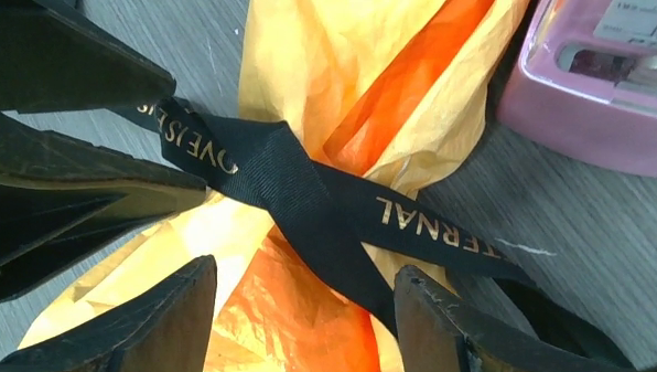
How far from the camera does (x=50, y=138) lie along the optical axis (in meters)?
0.122

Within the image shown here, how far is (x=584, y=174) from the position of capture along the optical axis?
0.210 m

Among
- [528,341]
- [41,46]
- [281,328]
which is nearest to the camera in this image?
[528,341]

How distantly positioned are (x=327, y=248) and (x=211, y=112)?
14.2cm

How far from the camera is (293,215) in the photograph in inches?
6.85

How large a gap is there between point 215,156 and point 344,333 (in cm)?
8.5

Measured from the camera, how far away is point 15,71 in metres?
0.160

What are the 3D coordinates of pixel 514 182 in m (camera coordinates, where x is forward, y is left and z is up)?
(0.220, -0.084, 0.001)

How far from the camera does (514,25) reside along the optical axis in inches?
6.36

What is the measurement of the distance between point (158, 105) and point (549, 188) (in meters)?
0.176

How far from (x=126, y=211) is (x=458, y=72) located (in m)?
0.122

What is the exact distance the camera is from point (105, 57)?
0.170 m

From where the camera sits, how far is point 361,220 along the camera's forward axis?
7.07 inches

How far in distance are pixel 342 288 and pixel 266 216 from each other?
0.138ft

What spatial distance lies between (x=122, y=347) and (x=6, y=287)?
9.6 cm

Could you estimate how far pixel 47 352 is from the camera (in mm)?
72

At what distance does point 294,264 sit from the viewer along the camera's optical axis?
0.187m

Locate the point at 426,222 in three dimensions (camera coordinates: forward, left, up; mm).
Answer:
(187, -38, -14)

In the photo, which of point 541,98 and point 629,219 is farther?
point 629,219

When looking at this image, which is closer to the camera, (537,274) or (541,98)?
(541,98)

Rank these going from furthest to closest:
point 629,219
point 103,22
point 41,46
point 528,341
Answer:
point 103,22
point 629,219
point 41,46
point 528,341

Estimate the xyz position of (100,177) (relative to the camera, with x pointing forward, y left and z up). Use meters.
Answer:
(0.131, 0.064, 0.002)

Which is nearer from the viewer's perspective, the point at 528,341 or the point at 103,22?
the point at 528,341
